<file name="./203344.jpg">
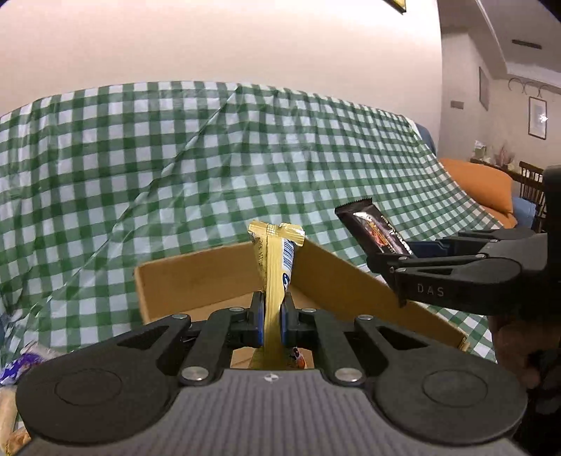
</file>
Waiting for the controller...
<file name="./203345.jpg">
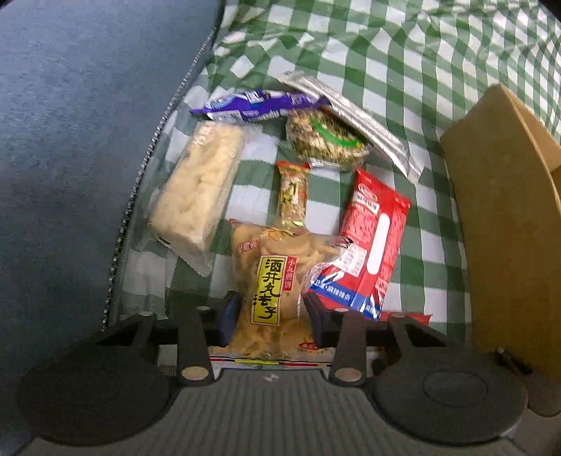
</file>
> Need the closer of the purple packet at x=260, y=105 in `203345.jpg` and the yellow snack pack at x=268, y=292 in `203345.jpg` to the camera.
I'd say the yellow snack pack.
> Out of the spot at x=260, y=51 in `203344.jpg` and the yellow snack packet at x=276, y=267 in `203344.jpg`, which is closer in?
The closer one is the yellow snack packet at x=276, y=267 in `203344.jpg`.
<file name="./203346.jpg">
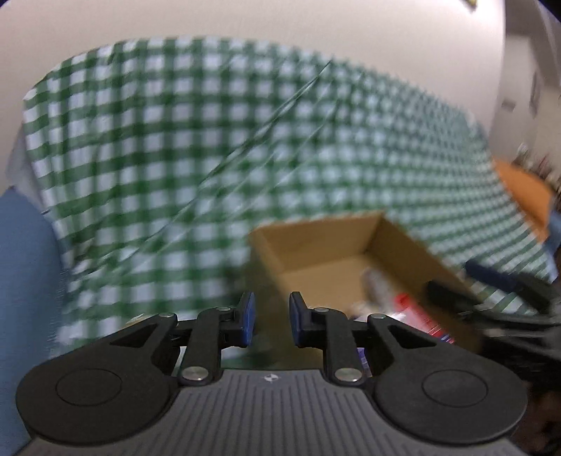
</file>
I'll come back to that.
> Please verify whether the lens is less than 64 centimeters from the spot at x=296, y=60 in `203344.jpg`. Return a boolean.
false
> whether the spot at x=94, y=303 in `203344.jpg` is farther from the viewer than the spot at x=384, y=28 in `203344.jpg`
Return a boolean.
false
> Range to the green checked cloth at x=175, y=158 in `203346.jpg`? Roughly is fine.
Somewhere near 49 centimeters.
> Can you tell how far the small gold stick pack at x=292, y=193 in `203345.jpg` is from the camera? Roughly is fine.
20 centimeters or so.
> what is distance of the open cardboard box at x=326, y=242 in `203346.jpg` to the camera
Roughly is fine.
Looks like 46 centimeters.
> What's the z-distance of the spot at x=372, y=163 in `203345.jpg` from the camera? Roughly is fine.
I'd say 25 centimeters.
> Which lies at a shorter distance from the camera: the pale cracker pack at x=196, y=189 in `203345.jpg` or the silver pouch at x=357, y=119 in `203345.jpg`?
It looks like the pale cracker pack is nearer.
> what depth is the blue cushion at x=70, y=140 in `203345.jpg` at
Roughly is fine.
The camera is 8 centimeters from the blue cushion at x=70, y=140 in `203345.jpg`.
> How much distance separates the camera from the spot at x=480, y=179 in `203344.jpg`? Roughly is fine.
Around 96 centimeters.
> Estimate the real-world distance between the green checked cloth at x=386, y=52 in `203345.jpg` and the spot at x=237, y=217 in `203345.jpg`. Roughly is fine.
It's about 32 centimeters.
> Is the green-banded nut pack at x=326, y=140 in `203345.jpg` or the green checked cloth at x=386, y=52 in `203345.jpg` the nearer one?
The green-banded nut pack is the nearer one.
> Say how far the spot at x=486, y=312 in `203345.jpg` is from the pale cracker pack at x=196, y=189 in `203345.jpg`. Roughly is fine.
About 29 centimeters.
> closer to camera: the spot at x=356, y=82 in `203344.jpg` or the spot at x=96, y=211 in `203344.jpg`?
The spot at x=96, y=211 in `203344.jpg`.
